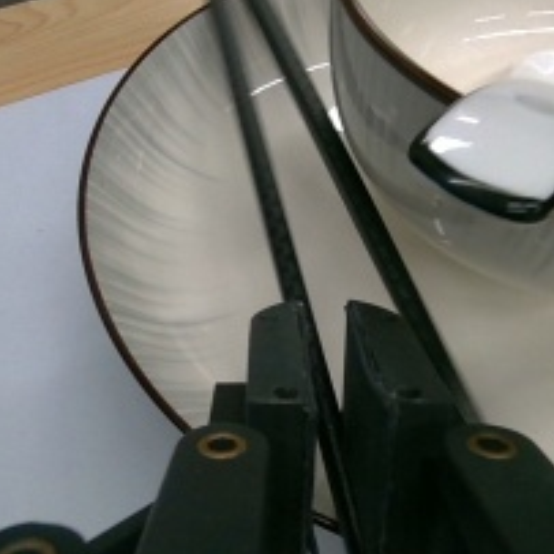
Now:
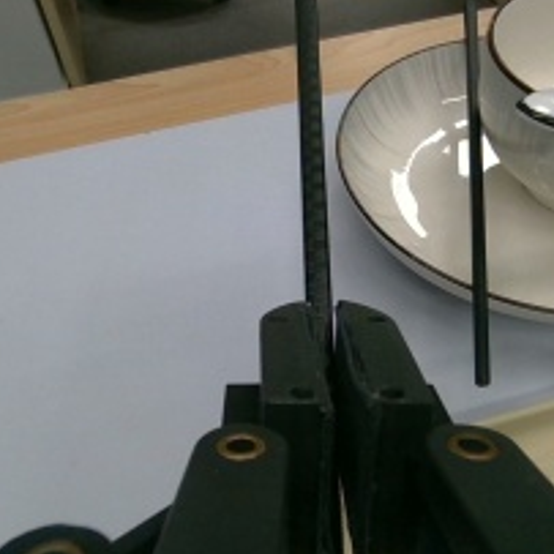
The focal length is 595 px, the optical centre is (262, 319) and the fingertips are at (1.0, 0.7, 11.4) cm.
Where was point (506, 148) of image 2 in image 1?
[394, 198]
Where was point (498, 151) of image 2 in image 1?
[379, 196]
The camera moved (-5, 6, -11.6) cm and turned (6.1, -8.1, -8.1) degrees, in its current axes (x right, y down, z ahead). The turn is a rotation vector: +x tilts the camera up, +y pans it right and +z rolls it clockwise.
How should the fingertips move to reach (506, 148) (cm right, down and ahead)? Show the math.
In image 1: (394, 198)
Lens distortion: small
With the camera's turn undone = (394, 198) rotated by (-6.1, 8.1, 8.1) degrees = (495, 285)
Disparity in y = 285 - 148 = 137 px
Pixels from centre = 285 - 319 = -34 px
Depth = (focal length · move down - pixels from centre · move ahead) / disparity = (595 · 6 - (-34) · (-11.6)) / 137 = (3570 - 394.4) / 137 = 3175.6 / 137 = 23.2 cm
Right of the camera = (x - centre x) · depth / focal length = (506 - 262) · 23.2 / 595 = 9.5 cm
Down from the camera = (y - centre y) · depth / focal length = (148 - 319) · 23.2 / 595 = -6.7 cm
Offset = (right, down, depth) - fingertips = (9.5, -6.7, 23.2) - (1.0, 0.7, 11.4) = (8.5, -7.4, 11.8) cm
Between the fingers? no
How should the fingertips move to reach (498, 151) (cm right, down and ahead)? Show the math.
In image 1: (379, 196)
Lens distortion: small
With the camera's turn undone = (379, 196) rotated by (-6.1, 8.1, 8.1) degrees = (479, 281)
Disparity in y = 281 - 151 = 130 px
Pixels from centre = 281 - 319 = -38 px
Depth = (focal length · move down - pixels from centre · move ahead) / disparity = (595 · 6 - (-38) · (-11.6)) / 130 = (3570 - 440.8) / 130 = 3129.2 / 130 = 24.1 cm
Right of the camera = (x - centre x) · depth / focal length = (498 - 262) · 24.1 / 595 = 9.6 cm
Down from the camera = (y - centre y) · depth / focal length = (151 - 319) · 24.1 / 595 = -6.8 cm
Offset = (right, down, depth) - fingertips = (9.6, -6.8, 24.1) - (1.0, 0.7, 11.4) = (8.6, -7.5, 12.7) cm
Between the fingers? no
